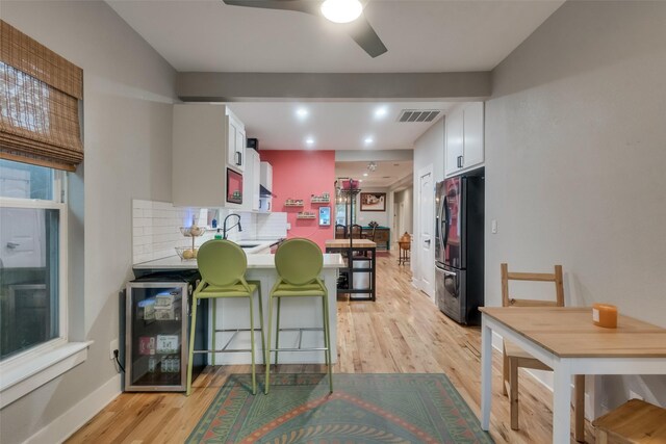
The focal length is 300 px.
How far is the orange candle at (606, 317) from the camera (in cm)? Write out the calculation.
Edge pixels: (592, 315), (618, 315)
Real span ≈ 11.9 cm
Apparent span = 618 − 592 = 26 px
Depth = focal length × real span / apparent span = 300 × 11.9 / 26 = 137.3 cm
